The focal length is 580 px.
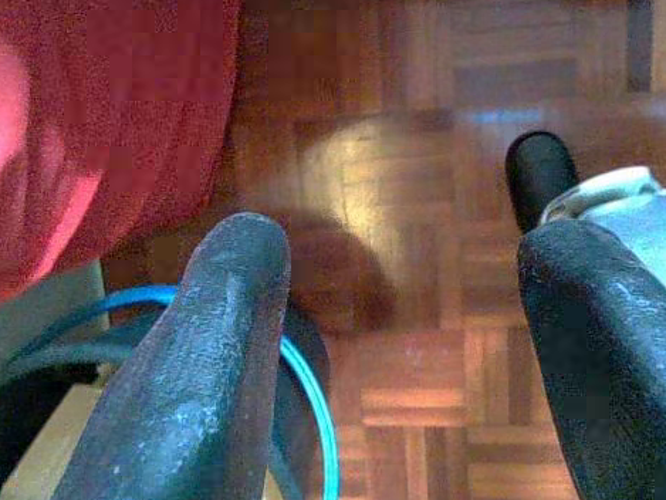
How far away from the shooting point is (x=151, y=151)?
0.493 m

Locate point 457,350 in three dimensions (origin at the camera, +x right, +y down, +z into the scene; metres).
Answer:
(0.149, 0.119, 0.689)

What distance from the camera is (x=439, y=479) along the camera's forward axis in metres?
0.738

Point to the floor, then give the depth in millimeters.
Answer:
(472, 129), 623 millimeters

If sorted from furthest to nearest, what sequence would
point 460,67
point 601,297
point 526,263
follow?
point 460,67 → point 526,263 → point 601,297

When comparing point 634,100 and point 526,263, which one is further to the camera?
point 634,100

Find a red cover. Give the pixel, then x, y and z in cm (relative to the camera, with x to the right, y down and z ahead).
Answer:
[63, 87], at (-18.0, -10.9, 38.4)

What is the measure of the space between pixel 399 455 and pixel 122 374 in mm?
725

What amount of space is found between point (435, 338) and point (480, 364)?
0.203ft

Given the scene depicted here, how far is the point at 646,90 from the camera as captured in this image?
57.8cm

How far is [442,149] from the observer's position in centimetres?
63.5

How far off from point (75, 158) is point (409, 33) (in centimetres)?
37.3

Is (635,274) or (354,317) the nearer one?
(635,274)

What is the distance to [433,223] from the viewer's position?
2.158 ft

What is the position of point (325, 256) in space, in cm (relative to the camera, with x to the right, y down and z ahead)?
(-0.9, 0.7, 69.5)

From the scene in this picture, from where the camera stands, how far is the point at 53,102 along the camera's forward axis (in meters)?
0.376

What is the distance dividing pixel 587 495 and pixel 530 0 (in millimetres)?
605

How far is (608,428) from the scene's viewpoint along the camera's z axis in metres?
0.069

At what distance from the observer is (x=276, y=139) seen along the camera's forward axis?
26.42 inches
